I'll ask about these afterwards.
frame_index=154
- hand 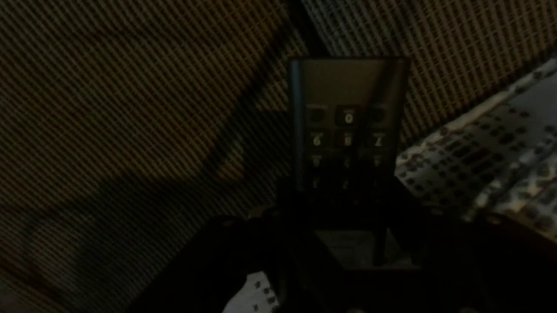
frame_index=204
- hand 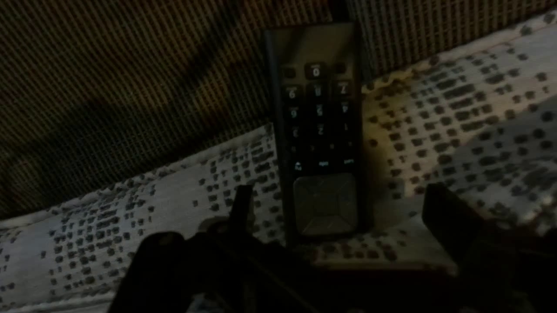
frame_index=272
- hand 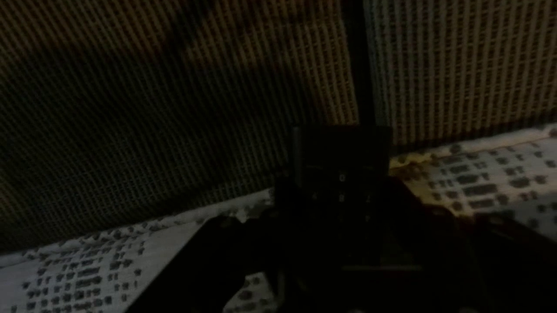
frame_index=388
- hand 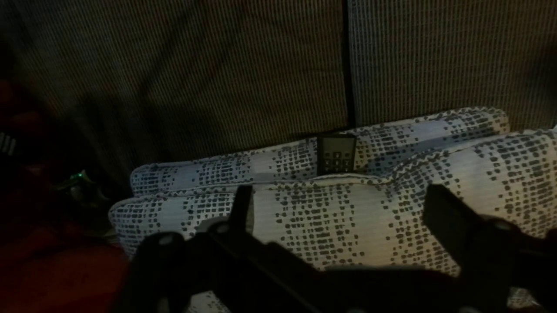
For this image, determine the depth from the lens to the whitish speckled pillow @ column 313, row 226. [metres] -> 0.351
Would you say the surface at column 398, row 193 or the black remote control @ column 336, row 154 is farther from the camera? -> black remote control @ column 336, row 154
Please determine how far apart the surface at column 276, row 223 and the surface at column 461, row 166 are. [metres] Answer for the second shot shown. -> 0.105
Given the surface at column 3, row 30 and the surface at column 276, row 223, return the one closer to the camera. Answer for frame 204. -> surface at column 276, row 223
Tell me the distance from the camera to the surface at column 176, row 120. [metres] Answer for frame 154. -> 0.231
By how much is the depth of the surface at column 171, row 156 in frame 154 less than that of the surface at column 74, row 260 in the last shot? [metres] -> 0.303
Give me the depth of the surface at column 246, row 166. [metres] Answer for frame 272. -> 0.225
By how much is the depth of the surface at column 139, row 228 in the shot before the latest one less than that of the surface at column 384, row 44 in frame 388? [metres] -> 0.193
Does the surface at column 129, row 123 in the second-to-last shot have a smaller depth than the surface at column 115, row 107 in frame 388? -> Yes.
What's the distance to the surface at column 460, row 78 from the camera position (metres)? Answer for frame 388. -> 0.420
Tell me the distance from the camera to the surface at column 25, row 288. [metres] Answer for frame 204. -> 0.224
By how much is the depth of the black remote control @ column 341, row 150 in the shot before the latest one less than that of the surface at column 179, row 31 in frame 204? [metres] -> 0.064
